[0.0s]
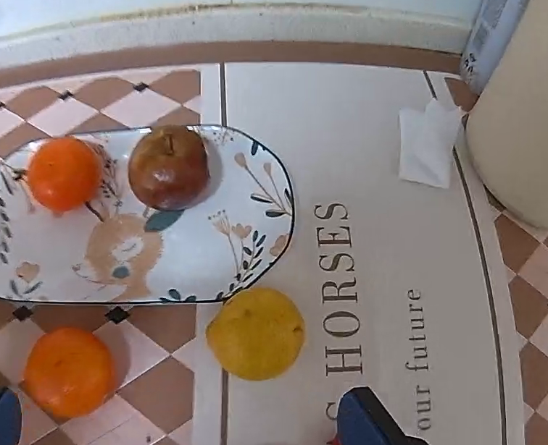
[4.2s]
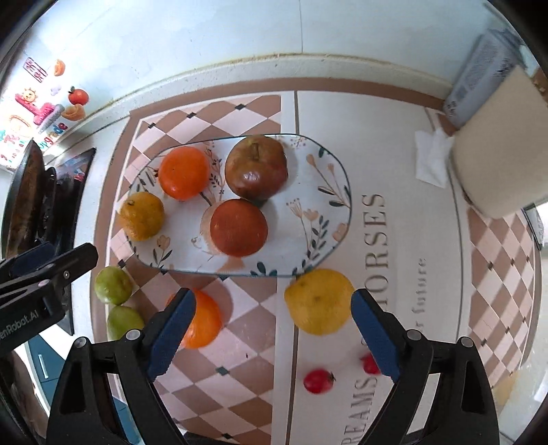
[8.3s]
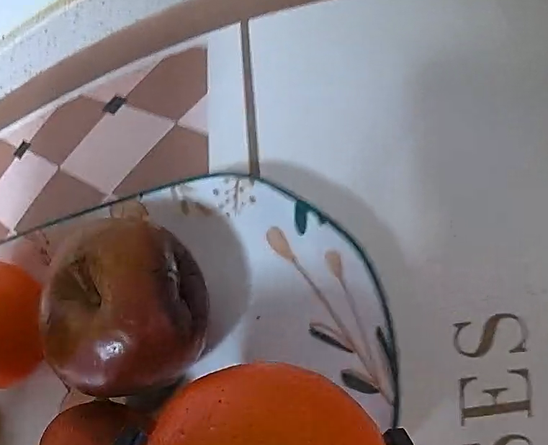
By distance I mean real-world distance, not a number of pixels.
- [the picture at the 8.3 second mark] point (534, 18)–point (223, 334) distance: 21.7 centimeters
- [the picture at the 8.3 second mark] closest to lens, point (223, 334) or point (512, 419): Point (512, 419)
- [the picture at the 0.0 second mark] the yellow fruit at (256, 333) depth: 26.6 centimeters
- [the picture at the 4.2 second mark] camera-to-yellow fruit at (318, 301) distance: 15.8 centimeters
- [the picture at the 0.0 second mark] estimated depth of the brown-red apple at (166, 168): 31.5 centimeters
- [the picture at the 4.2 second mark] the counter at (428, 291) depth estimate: 19.7 centimeters
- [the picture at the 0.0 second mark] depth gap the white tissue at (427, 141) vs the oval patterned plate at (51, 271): 7.2 centimeters
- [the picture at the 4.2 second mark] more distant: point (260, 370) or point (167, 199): Point (167, 199)
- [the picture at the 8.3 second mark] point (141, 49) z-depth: 25.7 centimeters
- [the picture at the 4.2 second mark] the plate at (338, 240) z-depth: 19.5 centimeters
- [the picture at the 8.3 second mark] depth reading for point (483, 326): 14.9 centimeters
